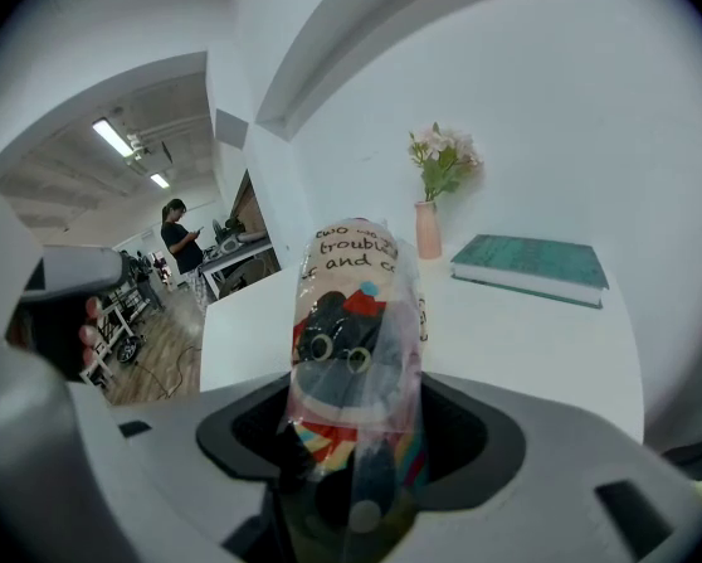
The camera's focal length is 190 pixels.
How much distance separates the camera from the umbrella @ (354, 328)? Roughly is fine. About 0.09 m.
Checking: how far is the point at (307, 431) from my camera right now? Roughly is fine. The camera is 0.07 m from the point at (307, 431).
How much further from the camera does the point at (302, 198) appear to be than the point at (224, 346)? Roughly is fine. About 0.72 m.
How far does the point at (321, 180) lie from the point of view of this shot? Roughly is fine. 0.82 m from the camera.
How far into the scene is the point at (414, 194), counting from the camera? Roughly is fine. Roughly 0.49 m from the viewpoint.
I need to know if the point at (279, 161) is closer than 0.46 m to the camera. No.
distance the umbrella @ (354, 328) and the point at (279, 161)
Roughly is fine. Looks like 1.13 m.
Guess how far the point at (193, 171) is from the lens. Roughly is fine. The point at (193, 171) sits about 4.05 m away.
